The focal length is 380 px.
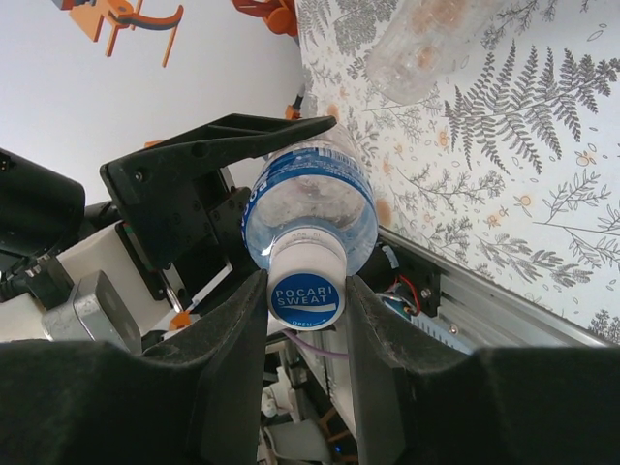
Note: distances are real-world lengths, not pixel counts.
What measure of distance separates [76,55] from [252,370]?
0.672 metres

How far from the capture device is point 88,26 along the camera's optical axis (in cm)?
58.3

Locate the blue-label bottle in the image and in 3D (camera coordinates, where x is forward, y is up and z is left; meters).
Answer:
[310, 198], at (0.163, 0.014, 0.001)

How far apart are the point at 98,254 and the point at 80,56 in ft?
1.820

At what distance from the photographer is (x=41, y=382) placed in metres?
0.032

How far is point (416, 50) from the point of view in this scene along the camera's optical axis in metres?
0.385

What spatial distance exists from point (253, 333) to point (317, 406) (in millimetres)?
1741

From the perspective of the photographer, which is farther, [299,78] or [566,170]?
[299,78]

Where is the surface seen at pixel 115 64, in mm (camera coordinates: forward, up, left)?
(610, 269, 317)

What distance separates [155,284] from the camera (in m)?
0.214

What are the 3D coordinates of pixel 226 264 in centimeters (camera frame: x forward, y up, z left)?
(25.5, -2.3, 5.7)

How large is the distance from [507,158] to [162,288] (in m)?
0.284

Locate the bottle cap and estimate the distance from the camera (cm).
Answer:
[305, 282], 13.3 cm

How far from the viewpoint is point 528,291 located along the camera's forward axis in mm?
329

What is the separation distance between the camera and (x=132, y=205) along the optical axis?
193mm

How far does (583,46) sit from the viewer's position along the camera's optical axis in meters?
0.241

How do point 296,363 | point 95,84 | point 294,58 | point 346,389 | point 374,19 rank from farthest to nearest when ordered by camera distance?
point 296,363 → point 346,389 → point 294,58 → point 95,84 → point 374,19

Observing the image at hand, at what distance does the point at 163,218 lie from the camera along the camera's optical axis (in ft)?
0.684

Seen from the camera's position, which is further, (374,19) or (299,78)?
(299,78)
